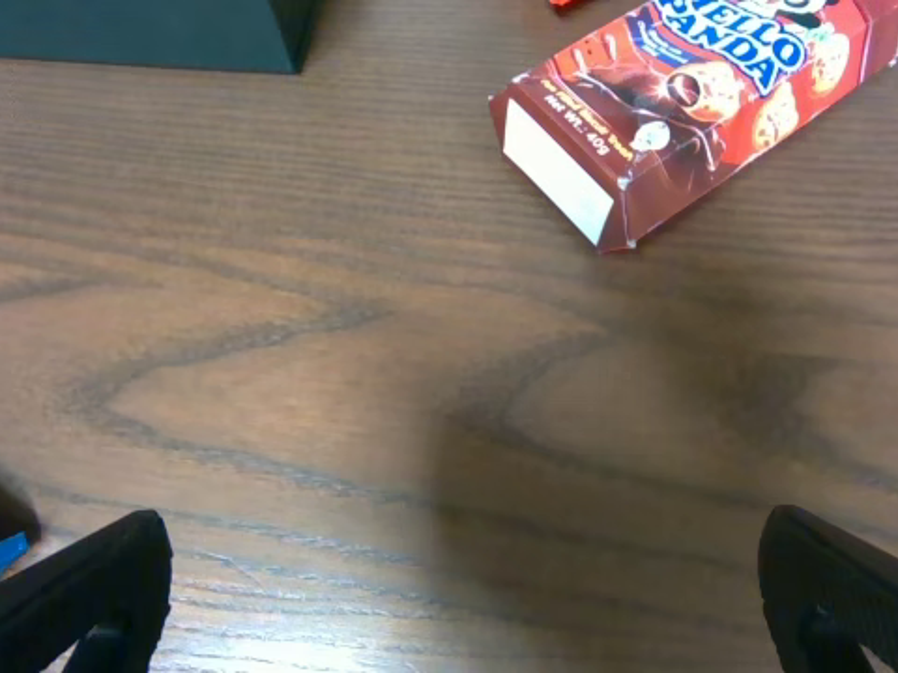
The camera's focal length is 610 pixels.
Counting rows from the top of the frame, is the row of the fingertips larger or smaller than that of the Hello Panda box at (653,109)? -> Larger
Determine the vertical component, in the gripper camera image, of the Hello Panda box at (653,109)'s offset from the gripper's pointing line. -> Up: 5.6 centimetres
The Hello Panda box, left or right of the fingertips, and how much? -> Right: 6.5 centimetres
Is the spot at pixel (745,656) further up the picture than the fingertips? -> No
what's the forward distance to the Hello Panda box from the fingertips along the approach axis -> About 14.0 centimetres
